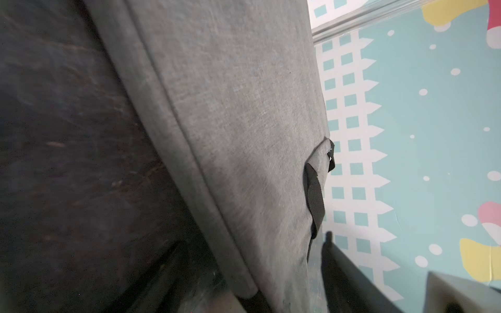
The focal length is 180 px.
Operator: What's the forward offset of the grey bag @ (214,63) from the fingertips along the tool axis?
Robot: The grey bag is 0.035m ahead.
Operator: Could you work out how far sideways the hand needs to shift to line up with the grey bag?
Robot: I'd say 0.019m to the left.
